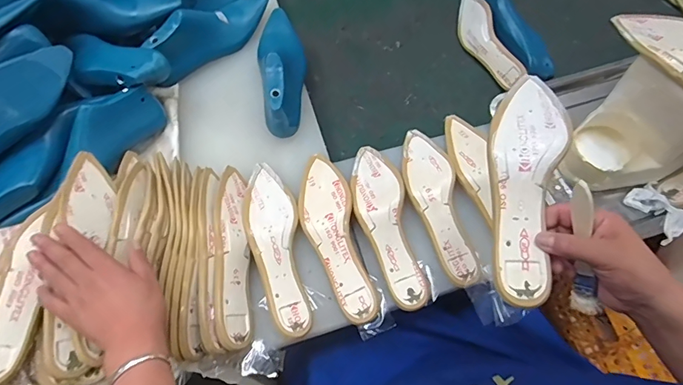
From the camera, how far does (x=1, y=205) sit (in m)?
0.58

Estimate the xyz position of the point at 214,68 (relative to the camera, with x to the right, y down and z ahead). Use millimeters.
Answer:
(-227, -222, 773)

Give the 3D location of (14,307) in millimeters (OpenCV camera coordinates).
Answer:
(-369, 129, 497)

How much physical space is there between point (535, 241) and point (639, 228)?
0.33 metres

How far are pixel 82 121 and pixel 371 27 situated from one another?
0.58 meters

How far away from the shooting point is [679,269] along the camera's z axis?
897mm

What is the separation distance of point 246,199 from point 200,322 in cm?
18.2

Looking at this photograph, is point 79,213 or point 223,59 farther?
point 223,59

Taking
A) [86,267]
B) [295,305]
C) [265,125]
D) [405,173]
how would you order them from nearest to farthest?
1. [86,267]
2. [295,305]
3. [405,173]
4. [265,125]

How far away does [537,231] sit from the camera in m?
0.41

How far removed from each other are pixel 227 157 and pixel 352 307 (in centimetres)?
31.8

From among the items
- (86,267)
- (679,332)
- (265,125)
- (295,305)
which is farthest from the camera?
(265,125)

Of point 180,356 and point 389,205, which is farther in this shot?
point 389,205

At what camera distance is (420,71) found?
86.3cm

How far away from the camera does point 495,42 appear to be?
849 millimetres

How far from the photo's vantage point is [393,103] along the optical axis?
82.8 centimetres

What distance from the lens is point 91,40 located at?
73.5cm

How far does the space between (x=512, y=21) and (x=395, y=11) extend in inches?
9.68

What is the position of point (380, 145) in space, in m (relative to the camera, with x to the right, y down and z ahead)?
(0.071, -0.084, 0.769)

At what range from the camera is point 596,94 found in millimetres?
743

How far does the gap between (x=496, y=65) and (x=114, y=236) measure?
2.405 feet

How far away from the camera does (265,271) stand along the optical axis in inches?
22.96

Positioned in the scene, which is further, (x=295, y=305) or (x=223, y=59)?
(x=223, y=59)
